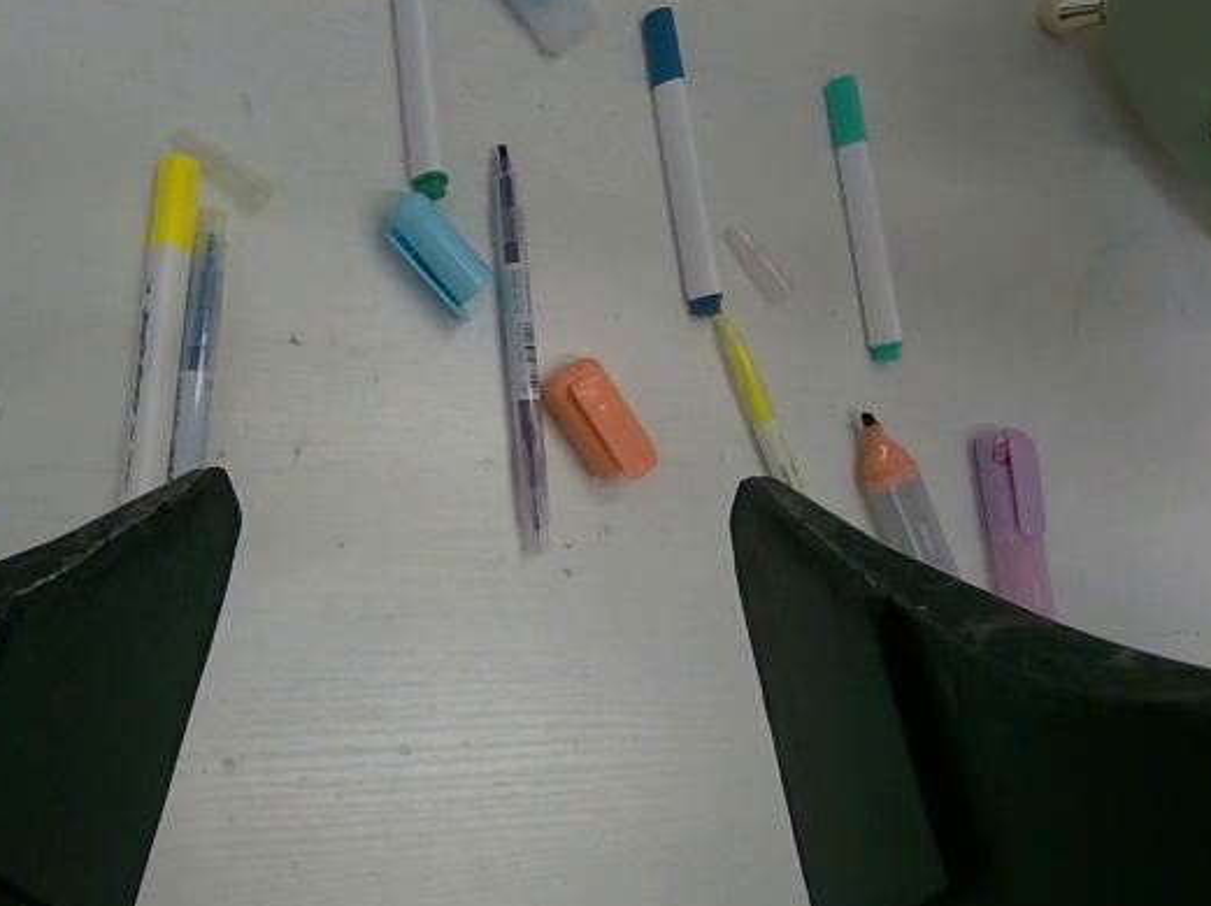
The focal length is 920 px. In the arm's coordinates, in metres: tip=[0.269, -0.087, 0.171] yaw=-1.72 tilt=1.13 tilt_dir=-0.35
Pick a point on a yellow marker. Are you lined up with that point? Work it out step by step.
Yellow marker: pixel (754, 400)
Going straight down, the gripper lands at: (313, 534)
Gap right in the picture ≈ 0.164 m
Gap up in the picture ≈ 0.053 m
Picture right, in the arm's axes = (cos(yaw), sin(yaw)) = (cos(-1.72), sin(-1.72)) = (-0.149, -0.989)
Picture up, in the arm's axes = (-sin(yaw), cos(yaw)) = (0.989, -0.149)
Move = gap right × picture right + gap up × picture up = 0.164 × (-0.149, -0.989) + 0.053 × (0.989, -0.149) = (0.028, -0.170) m
New position = tip + move = (0.269, -0.087) + (0.028, -0.170) = (0.297, -0.257) m
Length of the move = √(0.028² + (-0.170)²) = 0.172 m
Lined up (within 0.02 m)? 0.172 ≥ 0.02, so no
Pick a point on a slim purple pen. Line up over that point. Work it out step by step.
Slim purple pen: pixel (517, 312)
Going straight down, the gripper lands at: (313, 534)
Gap right in the picture ≈ 0.064 m
Gap up in the picture ≈ 0.076 m
Picture right, in the arm's axes = (cos(yaw), sin(yaw)) = (cos(-1.72), sin(-1.72)) = (-0.149, -0.989)
Picture up, in the arm's axes = (-sin(yaw), cos(yaw)) = (0.989, -0.149)
Move = gap right × picture right + gap up × picture up = 0.064 × (-0.149, -0.989) + 0.076 × (0.989, -0.149) = (0.066, -0.075) m
New position = tip + move = (0.269, -0.087) + (0.066, -0.075) = (0.335, -0.162) m
Length of the move = √(0.066² + (-0.075)²) = 0.100 m
Already lined up (within 0.02 m)? 0.100 ≥ 0.02, so no
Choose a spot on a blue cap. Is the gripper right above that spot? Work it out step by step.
Blue cap: pixel (419, 231)
Going straight down, the gripper lands at: (313, 534)
Gap right in the picture ≈ 0.026 m
Gap up in the picture ≈ 0.097 m
Picture right, in the arm's axes = (cos(yaw), sin(yaw)) = (cos(-1.72), sin(-1.72)) = (-0.149, -0.989)
Picture up, in the arm's axes = (-sin(yaw), cos(yaw)) = (0.989, -0.149)
Move = gap right × picture right + gap up × picture up = 0.026 × (-0.149, -0.989) + 0.097 × (0.989, -0.149) = (0.092, -0.040) m
New position = tip + move = (0.269, -0.087) + (0.092, -0.040) = (0.361, -0.127) m
Length of the move = √(0.092² + (-0.040)²) = 0.100 m
Lined up (within 0.02 m)? 0.100 ≥ 0.02, so no
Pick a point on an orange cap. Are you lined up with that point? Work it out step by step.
Orange cap: pixel (610, 440)
Going straight down, the gripper lands at: (313, 534)
Gap right in the picture ≈ 0.096 m
Gap up in the picture ≈ 0.033 m
Picture right, in the arm's axes = (cos(yaw), sin(yaw)) = (cos(-1.72), sin(-1.72)) = (-0.149, -0.989)
Picture up, in the arm's axes = (-sin(yaw), cos(yaw)) = (0.989, -0.149)
Move = gap right × picture right + gap up × picture up = 0.096 × (-0.149, -0.989) + 0.033 × (0.989, -0.149) = (0.018, -0.100) m
New position = tip + move = (0.269, -0.087) + (0.018, -0.100) = (0.287, -0.187) m
Length of the move = √(0.018² + (-0.100)²) = 0.102 m
Lined up (within 0.02 m)? 0.102 ≥ 0.02, so no
